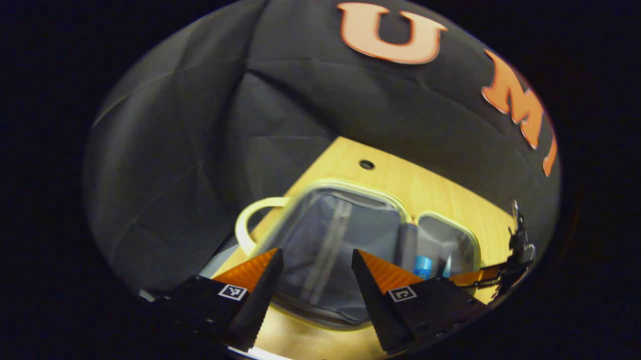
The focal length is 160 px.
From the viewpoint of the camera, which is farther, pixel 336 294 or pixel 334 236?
pixel 334 236

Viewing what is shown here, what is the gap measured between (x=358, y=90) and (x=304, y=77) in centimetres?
20.5

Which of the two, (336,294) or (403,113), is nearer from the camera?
(336,294)

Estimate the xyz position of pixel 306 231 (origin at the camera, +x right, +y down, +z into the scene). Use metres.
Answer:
(-0.028, 0.113, 0.314)

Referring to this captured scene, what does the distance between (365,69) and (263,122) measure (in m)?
0.500

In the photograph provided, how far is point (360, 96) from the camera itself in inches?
17.80

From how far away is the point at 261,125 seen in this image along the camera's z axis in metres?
0.660

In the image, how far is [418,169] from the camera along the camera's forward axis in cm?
57.2

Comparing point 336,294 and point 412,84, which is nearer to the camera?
point 336,294

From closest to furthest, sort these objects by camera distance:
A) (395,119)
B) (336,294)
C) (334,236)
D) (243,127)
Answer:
(336,294), (334,236), (395,119), (243,127)

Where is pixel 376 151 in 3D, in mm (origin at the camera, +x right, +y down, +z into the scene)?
(232, -147, 611)

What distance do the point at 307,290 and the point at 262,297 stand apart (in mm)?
211

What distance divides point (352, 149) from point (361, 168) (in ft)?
0.420

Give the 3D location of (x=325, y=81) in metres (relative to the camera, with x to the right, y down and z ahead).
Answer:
(0.021, -0.400, 0.450)

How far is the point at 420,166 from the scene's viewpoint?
0.568m

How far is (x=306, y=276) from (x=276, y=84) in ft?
2.394

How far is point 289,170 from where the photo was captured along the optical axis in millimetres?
805

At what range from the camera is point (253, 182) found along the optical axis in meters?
0.850

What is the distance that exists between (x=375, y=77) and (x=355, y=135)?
0.918ft

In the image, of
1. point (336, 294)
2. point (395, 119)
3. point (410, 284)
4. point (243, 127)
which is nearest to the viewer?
point (410, 284)

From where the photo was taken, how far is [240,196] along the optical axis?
2.927ft

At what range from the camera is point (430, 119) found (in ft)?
1.292

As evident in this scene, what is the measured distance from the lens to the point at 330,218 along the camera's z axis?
0.348m
